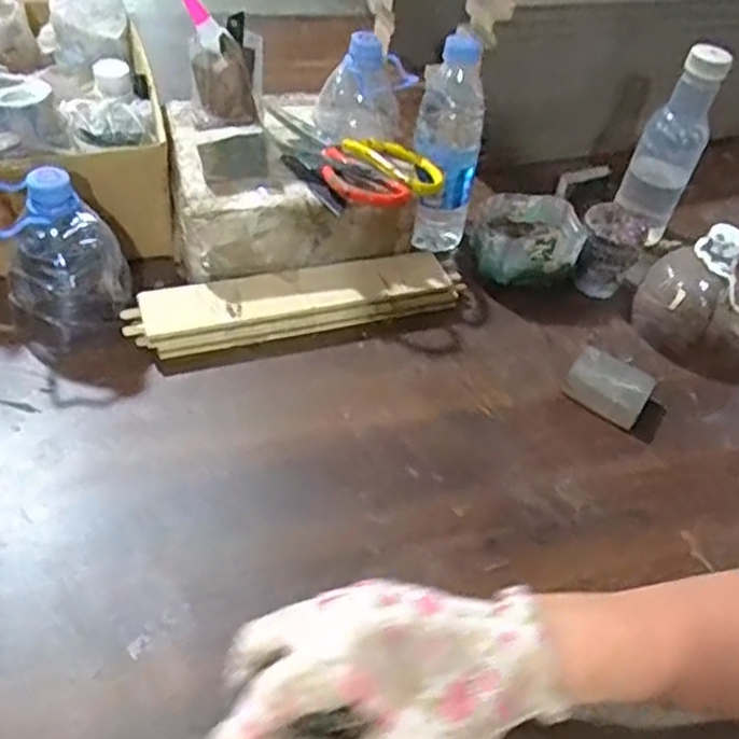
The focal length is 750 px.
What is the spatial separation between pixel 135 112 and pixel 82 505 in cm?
35.6

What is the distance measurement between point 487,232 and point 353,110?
18.9cm

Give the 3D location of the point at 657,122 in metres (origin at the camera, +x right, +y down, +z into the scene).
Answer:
(0.301, -0.258, 0.780)

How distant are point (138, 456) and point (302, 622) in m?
0.308

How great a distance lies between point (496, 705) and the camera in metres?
0.296

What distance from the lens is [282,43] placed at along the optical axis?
3.835ft

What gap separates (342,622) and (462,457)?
1.024ft

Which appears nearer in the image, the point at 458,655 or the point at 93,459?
the point at 458,655

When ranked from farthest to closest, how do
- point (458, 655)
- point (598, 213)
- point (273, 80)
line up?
point (273, 80), point (598, 213), point (458, 655)

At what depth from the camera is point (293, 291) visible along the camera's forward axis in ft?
2.231

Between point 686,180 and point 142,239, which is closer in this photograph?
point 142,239

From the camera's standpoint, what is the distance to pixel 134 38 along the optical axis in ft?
2.577

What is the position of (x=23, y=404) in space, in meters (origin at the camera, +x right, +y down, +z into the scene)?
(-0.275, 0.028, 0.594)

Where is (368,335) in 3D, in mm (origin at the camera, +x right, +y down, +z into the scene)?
(-1, -32, 698)

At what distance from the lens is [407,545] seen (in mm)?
546

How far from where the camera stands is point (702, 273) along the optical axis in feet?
2.229

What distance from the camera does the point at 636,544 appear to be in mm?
573

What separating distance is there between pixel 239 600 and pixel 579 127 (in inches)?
28.72

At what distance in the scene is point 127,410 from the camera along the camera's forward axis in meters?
0.608

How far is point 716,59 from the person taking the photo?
0.719m

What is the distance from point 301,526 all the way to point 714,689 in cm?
31.0

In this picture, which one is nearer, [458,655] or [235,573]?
[458,655]

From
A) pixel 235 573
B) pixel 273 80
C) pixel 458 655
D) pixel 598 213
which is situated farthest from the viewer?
pixel 273 80
